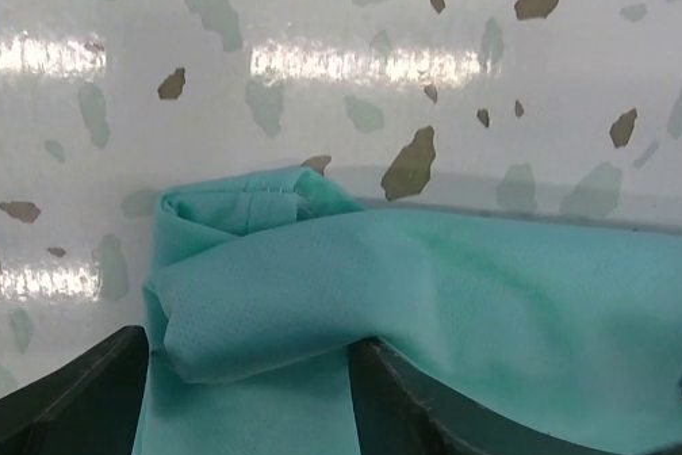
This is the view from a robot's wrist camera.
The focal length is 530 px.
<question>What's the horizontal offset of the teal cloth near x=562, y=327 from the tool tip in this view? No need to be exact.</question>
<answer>right: 10 cm</answer>
